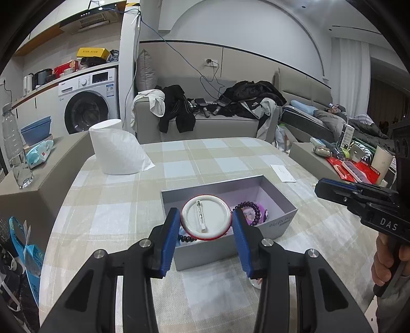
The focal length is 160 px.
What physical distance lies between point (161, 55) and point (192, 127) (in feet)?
3.451

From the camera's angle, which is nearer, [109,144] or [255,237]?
[255,237]

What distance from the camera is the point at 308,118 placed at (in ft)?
5.109

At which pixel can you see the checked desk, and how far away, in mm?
[179,158], 435 mm

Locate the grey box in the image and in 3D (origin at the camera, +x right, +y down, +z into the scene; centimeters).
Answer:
[279, 220], at (10.1, 6.2, 19.1)

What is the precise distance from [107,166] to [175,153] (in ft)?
0.678

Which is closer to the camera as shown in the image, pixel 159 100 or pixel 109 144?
pixel 109 144

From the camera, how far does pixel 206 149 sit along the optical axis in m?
0.498

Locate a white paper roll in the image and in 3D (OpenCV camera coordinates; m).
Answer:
[115,151], at (-0.211, -0.055, 0.328)

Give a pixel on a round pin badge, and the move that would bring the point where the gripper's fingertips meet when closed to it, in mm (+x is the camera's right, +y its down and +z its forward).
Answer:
[205, 218], offset (1, 1, -5)

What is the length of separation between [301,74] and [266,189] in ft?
9.012

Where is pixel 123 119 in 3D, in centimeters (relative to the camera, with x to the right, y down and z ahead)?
(-72.0, -49.4, 120.2)

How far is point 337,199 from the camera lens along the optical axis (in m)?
0.118

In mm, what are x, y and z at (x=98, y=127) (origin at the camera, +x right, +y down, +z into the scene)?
(-256, -114, 306)

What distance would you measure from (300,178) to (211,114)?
1.106 meters

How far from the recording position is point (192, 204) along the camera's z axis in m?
0.133

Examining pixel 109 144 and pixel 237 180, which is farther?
pixel 109 144

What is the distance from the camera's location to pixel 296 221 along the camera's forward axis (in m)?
0.258

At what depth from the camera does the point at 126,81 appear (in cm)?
103.7

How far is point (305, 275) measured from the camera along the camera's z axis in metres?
0.053

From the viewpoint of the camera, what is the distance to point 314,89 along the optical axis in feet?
6.530
